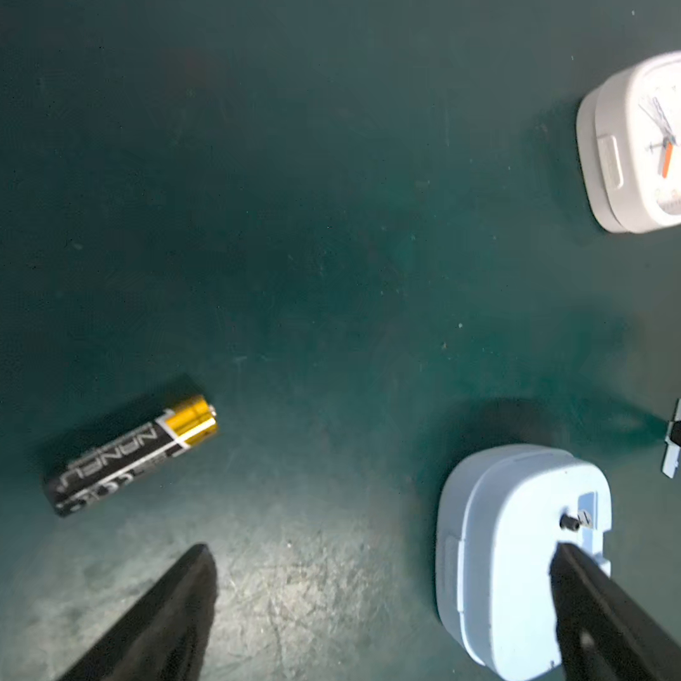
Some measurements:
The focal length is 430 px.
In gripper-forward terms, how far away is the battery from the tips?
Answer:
39mm
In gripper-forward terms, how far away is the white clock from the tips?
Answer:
198mm
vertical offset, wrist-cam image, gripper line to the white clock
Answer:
up 74mm
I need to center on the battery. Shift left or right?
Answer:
left
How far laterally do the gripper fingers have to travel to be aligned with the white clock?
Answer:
right 151mm
